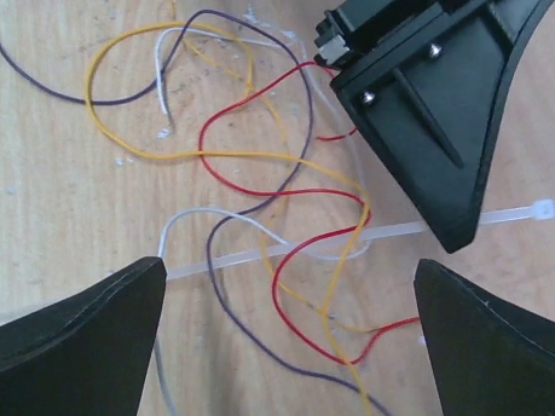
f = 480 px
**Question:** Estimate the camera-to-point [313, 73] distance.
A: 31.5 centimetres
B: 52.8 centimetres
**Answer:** A

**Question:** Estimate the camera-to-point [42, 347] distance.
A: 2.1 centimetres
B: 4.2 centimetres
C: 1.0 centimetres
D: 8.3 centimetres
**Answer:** D

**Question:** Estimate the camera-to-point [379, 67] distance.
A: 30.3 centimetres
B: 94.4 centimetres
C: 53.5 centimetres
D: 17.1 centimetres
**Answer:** D

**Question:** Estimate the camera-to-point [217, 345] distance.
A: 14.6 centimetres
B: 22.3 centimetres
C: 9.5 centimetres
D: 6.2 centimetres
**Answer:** B

